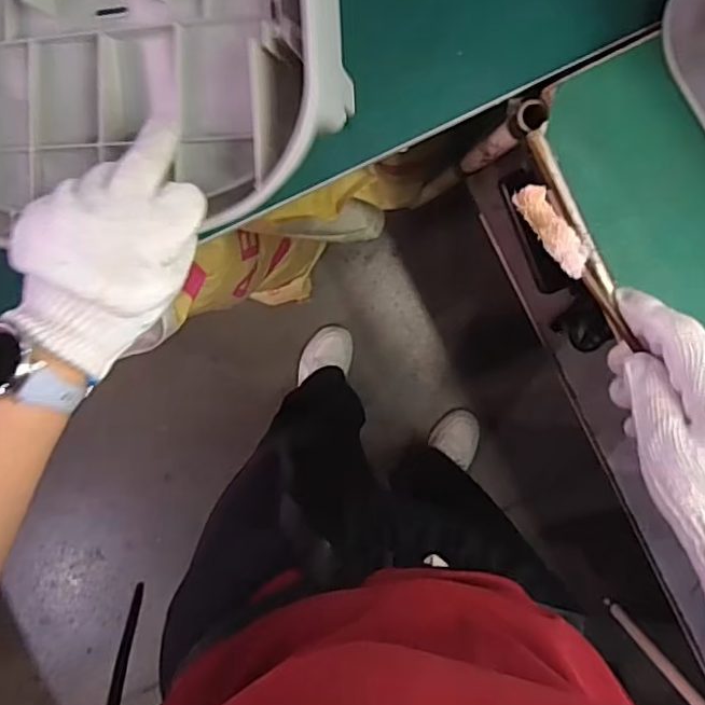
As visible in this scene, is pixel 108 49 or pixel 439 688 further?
pixel 108 49

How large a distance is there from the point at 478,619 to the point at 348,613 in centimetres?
6.6

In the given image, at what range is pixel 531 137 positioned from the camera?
558 mm

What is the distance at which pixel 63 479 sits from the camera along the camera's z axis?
125.9 cm

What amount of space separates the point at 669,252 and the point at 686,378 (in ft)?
0.899

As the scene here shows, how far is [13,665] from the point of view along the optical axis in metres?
1.499

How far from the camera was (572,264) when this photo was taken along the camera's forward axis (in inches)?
14.53

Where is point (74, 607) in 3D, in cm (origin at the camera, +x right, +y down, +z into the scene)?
(-55.8, 49.9, 134.4)

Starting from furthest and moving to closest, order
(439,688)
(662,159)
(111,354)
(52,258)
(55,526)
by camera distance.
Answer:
1. (55,526)
2. (662,159)
3. (111,354)
4. (52,258)
5. (439,688)

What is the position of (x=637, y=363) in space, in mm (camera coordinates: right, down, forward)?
(162, 4, 371)

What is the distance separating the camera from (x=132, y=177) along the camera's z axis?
340 mm

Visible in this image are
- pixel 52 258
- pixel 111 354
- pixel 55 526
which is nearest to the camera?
pixel 52 258

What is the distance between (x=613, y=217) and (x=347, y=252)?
0.755m

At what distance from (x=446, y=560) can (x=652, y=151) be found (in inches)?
15.63

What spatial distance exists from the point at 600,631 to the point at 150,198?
1.357 meters

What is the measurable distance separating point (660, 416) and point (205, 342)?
1.031 meters

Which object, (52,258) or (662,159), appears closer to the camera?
(52,258)

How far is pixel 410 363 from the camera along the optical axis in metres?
1.352

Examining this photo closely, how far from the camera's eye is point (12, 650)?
4.923 feet

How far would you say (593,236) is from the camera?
0.567 meters

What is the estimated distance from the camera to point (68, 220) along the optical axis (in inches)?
12.86

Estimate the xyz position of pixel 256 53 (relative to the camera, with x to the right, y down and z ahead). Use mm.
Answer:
(-54, -169, 346)
